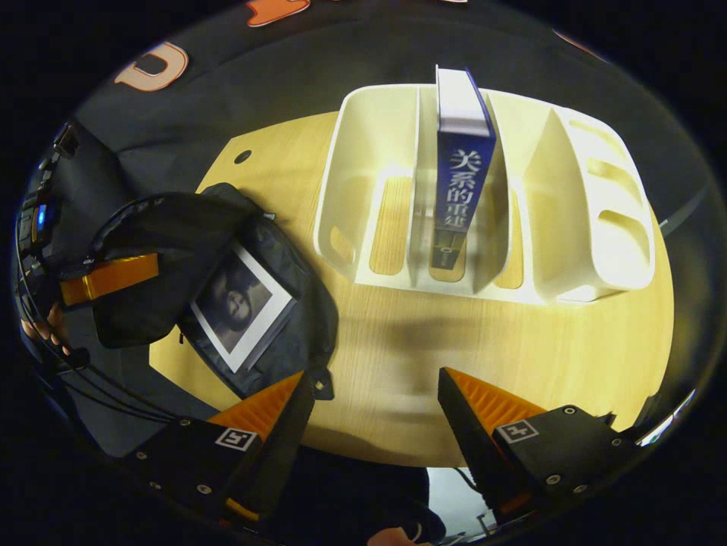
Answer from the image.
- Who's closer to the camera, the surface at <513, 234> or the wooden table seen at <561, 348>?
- The wooden table seen at <561, 348> is nearer the lens.
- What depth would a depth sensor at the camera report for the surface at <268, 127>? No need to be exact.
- It's about 54 cm away.
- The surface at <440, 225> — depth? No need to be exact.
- About 18 cm.
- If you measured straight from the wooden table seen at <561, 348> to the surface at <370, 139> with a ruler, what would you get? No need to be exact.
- Straight line: 41 cm.
